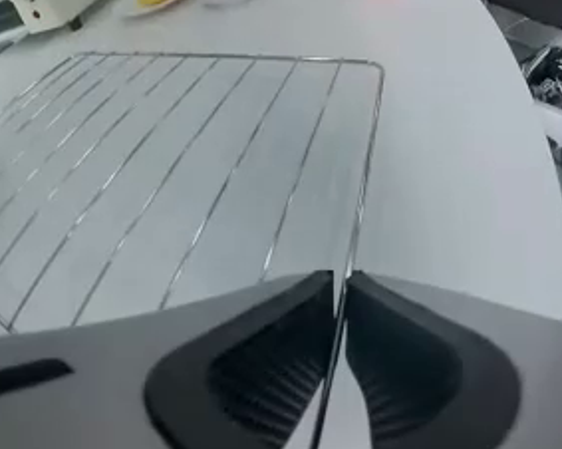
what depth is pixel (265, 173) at 0.168 metres.
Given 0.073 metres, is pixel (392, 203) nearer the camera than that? No.
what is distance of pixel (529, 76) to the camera 0.849 metres.
